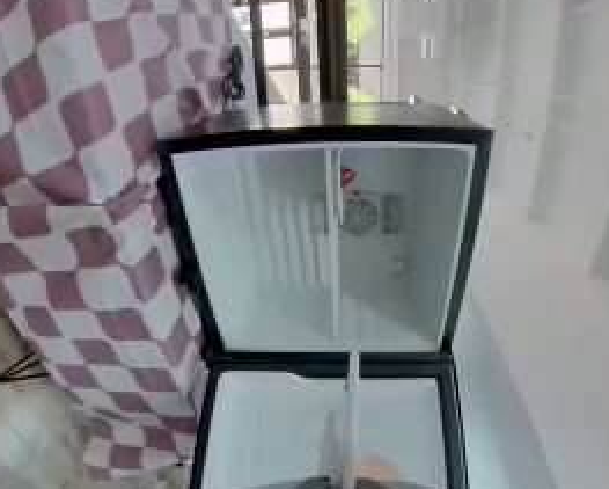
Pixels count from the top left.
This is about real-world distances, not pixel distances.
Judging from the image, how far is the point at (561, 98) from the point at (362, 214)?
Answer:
372.4 cm
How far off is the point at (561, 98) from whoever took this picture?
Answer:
302.7 cm
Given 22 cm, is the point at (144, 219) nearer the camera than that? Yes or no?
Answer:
no
